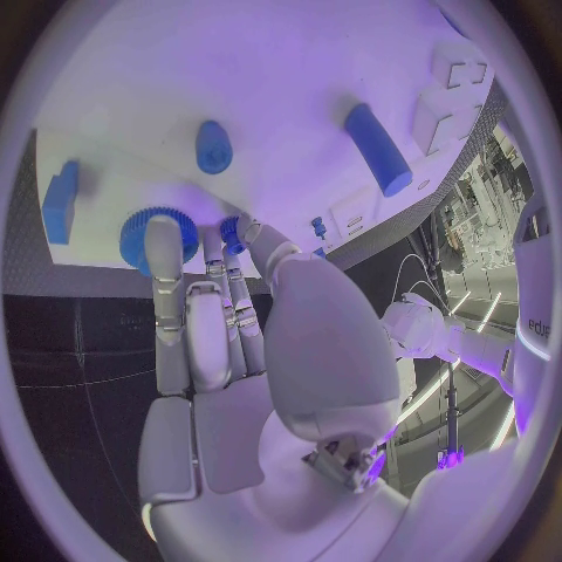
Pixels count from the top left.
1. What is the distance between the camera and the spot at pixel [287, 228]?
165 millimetres
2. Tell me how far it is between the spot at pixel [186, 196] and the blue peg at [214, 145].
54 millimetres
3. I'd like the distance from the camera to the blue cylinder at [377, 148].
51 millimetres
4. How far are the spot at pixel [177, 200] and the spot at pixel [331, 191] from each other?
127 millimetres
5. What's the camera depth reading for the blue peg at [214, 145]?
42 millimetres
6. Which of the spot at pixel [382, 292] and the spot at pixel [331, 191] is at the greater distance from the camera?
the spot at pixel [382, 292]
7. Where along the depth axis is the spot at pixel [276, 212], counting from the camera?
127 millimetres
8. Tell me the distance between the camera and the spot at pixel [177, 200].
83 millimetres
